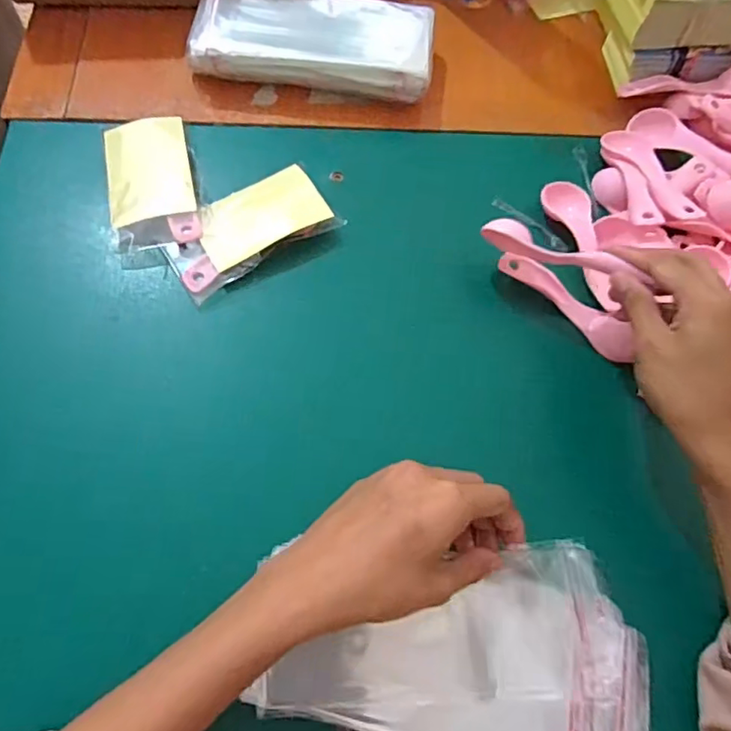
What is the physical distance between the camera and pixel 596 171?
458mm

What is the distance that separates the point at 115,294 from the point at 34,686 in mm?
235

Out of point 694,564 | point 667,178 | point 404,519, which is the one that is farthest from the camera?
point 667,178

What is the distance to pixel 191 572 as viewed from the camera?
37.4cm

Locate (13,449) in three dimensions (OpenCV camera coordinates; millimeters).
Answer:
(-216, 51, 348)

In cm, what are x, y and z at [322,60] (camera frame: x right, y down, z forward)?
(-3.4, -24.1, 43.6)

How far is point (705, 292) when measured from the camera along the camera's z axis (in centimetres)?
31.2

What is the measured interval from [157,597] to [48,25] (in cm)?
47.2

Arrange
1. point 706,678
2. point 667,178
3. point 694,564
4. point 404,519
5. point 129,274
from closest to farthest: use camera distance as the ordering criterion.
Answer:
1. point 404,519
2. point 706,678
3. point 694,564
4. point 129,274
5. point 667,178

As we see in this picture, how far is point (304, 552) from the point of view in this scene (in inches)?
10.49

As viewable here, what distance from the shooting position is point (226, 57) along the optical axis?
425 mm

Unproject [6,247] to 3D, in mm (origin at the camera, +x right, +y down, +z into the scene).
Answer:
(-248, -82, 383)

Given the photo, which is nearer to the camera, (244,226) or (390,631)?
(390,631)

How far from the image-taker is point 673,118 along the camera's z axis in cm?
46.0

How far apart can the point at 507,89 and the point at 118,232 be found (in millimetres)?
353

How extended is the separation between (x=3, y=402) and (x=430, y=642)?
0.952 ft

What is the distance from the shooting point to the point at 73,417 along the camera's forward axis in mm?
366

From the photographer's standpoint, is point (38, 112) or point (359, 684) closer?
point (359, 684)

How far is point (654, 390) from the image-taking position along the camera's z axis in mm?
321

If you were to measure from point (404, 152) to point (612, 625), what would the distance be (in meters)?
0.35

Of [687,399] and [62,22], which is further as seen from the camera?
[62,22]

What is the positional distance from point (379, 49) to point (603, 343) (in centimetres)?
28.4

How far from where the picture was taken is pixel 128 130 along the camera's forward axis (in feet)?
1.38
